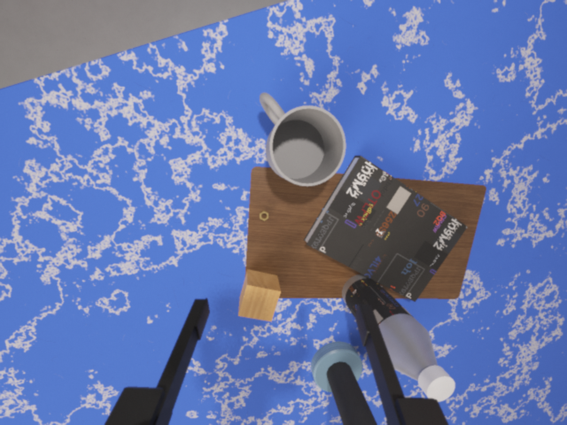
Q: The spot at pixel (212,231) or the bottle at (400,336): which one is nearer the camera?
A: The bottle at (400,336).
Q: What's the distance to the block at (259,296) from the camera position? Round it.
A: Roughly 34 cm.
Q: distance camera the nut at (261,212)
Round it.
A: Roughly 35 cm.
Q: For this image, determine the depth of the spot at pixel (516,125). Round it.
A: Roughly 39 cm.
Q: Estimate, in the real 3D scene, the distance from the bottle at (400,336) to the nut at (261,212). Round it.
A: Roughly 23 cm.
Q: Please report the distance between the lens and the book at (384,229). Round it.
A: Roughly 37 cm.
Q: is the camera less than 80 cm away from the mug at (303,142)
(Y/N)
A: Y.
